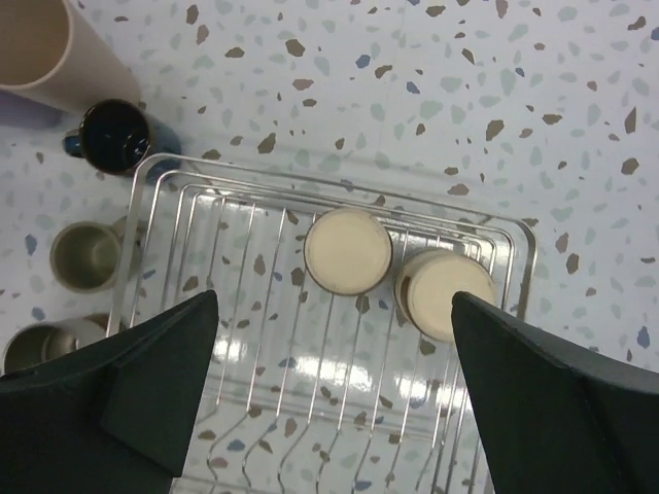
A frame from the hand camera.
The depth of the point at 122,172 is 33.8 cm.
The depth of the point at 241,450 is 41.6 cm.
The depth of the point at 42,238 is 42.0 cm.
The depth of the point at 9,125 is 42.0 cm.
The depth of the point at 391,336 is 41.0 cm.
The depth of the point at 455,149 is 40.7 cm.
